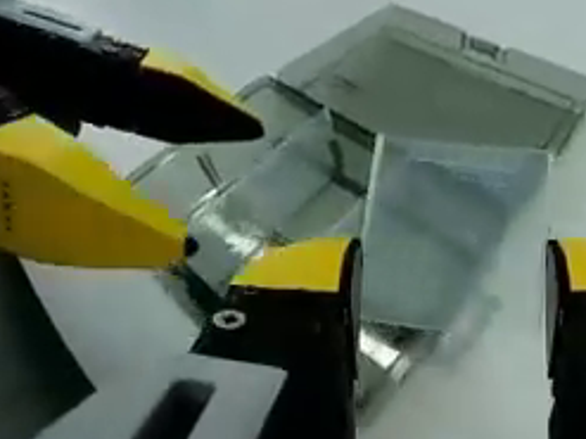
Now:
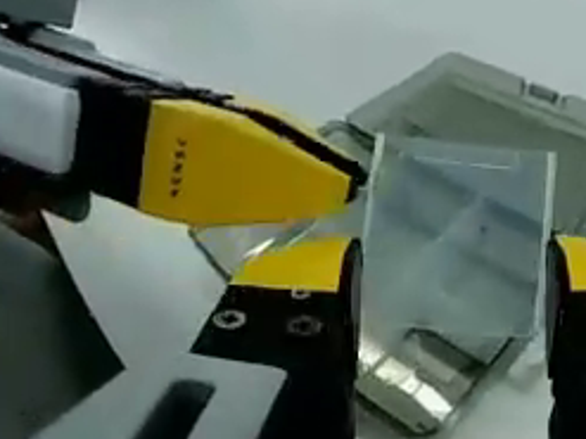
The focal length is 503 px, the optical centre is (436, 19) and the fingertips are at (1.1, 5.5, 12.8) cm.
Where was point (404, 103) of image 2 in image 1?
[337, 58]
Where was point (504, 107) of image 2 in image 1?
[442, 61]
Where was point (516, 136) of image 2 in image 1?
[452, 90]
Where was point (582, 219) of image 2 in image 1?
[522, 178]
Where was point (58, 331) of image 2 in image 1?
[9, 311]
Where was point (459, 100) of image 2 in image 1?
[395, 54]
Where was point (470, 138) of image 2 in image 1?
[404, 93]
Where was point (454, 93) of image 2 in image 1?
[391, 46]
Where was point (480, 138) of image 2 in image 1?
[414, 93]
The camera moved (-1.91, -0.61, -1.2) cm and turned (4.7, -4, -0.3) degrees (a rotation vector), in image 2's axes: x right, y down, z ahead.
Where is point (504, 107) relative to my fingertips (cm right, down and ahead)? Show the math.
Same point in image 1: (442, 61)
Lens distortion: small
Corrected for the turn = (442, 61) rotated by (-4.7, 4, 0.3) degrees = (477, 103)
Disparity in x = 477 - 504 = -27 px
Pixels from centre = 477 - 436 = 41 px
Depth = (focal length · move right - pixels from centre · move ahead) / disparity = (503 · (-1.91) - 41 · (-1.2)) / (-27) = (-960.73 - (-49.2)) / (-27) = -911.53 / (-27) = 33.8 cm
Right of the camera = (x - centre x) · depth / focal length = (504 - 436) · 33.8 / 503 = 4.6 cm
Down from the camera = (y - centre y) · depth / focal length = (107 - 19) · 33.8 / 503 = 5.9 cm
Offset = (right, down, depth) - fingertips = (4.6, 5.9, 33.8) - (1.1, 5.5, 12.8) = (3.5, 0.4, 21.0) cm
Between the fingers? no
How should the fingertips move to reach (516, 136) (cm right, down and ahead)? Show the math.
Same point in image 1: (452, 90)
Lens distortion: small
Corrected for the turn = (452, 90) rotated by (-4.7, 4, 0.3) degrees = (487, 133)
Disparity in x = 487 - 516 = -29 px
Pixels from centre = 487 - 436 = 51 px
Depth = (focal length · move right - pixels from centre · move ahead) / disparity = (503 · (-1.91) - 51 · (-1.2)) / (-29) = (-960.73 - (-61.2)) / (-29) = -899.53 / (-29) = 31.0 cm
Right of the camera ≈ 5.0 cm
Down from the camera ≈ 7.4 cm
Offset = (right, down, depth) - fingertips = (5.0, 7.4, 31.0) - (1.1, 5.5, 12.8) = (3.9, 1.9, 18.2) cm
Between the fingers? no
